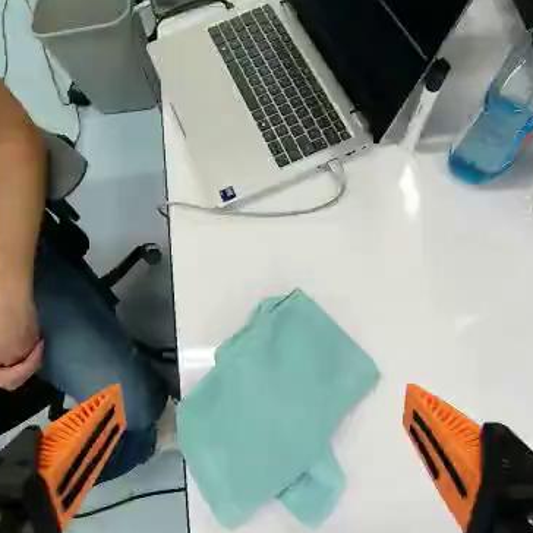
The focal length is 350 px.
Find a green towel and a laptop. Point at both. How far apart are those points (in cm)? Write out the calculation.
Green towel: pixel (259, 422), depth ≈ 36.1 cm
Laptop: pixel (281, 88), depth ≈ 48.4 cm
Difference across the image ≈ 42.6 cm
Depth difference = 48.4 − 36.1 = 12.3 cm
Distance = √(difference across the image² + depth difference²) = √(42.6² + 12.3²) = 44.3 cm
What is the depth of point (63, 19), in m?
1.29
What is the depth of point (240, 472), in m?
0.35
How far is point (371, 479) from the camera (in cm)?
35.9
